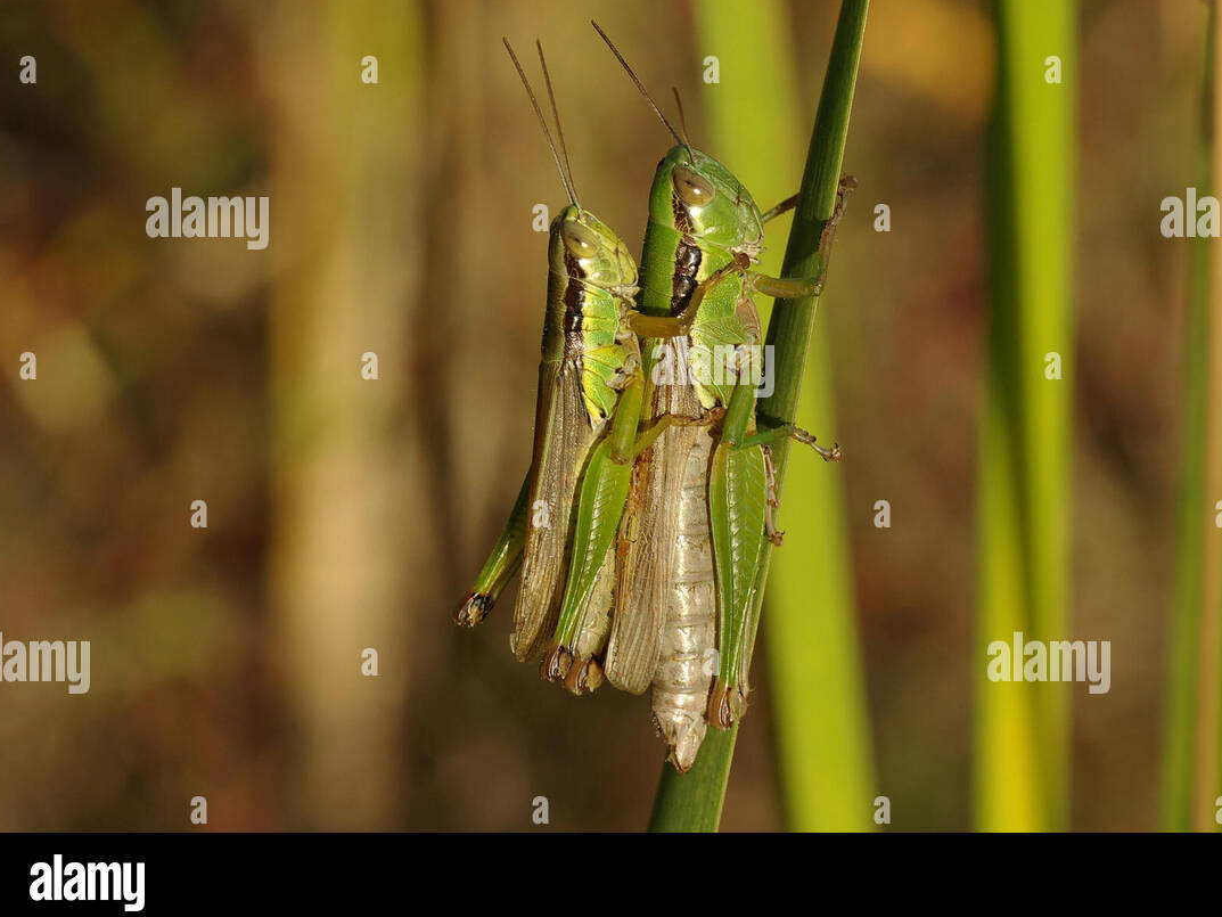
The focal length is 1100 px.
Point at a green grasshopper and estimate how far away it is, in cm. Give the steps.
Location: (698, 466)
Edge pixels: (609, 40), (681, 769)
Span in pixels = sqrt((681 - 609)^2 + (769 - 40)^2) = 733 px
Actual span: about 3.7 cm
Distance from the camera = focal length * actual span / span in pixels = 1100 * 3.7 / 733 = 5.6 cm
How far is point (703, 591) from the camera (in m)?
0.055
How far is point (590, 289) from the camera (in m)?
0.056
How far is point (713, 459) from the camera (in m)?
0.056
